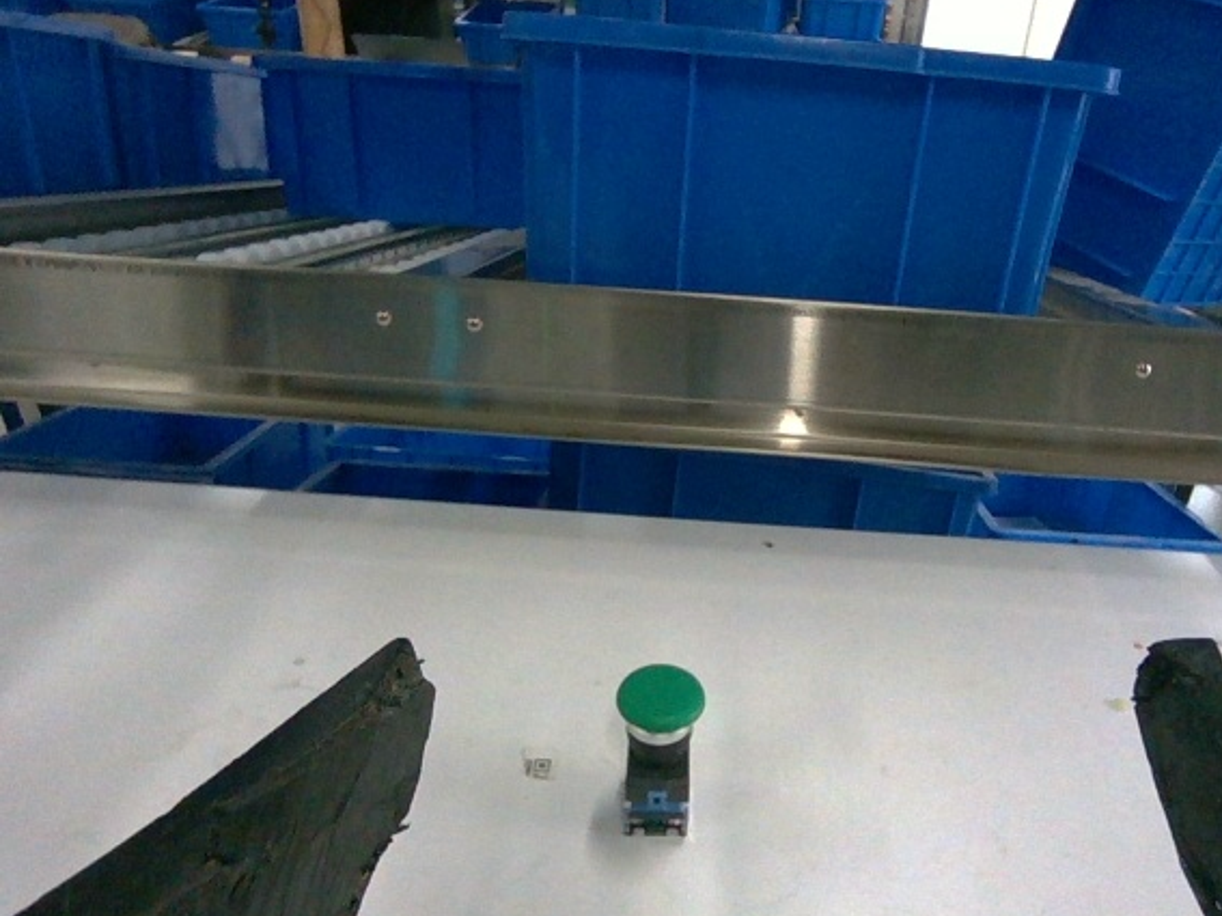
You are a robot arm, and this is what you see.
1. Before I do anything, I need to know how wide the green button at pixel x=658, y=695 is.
~3.7 centimeters
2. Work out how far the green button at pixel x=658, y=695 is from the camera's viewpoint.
~37.2 centimeters
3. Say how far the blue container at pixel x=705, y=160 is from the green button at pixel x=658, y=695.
~30.9 centimeters
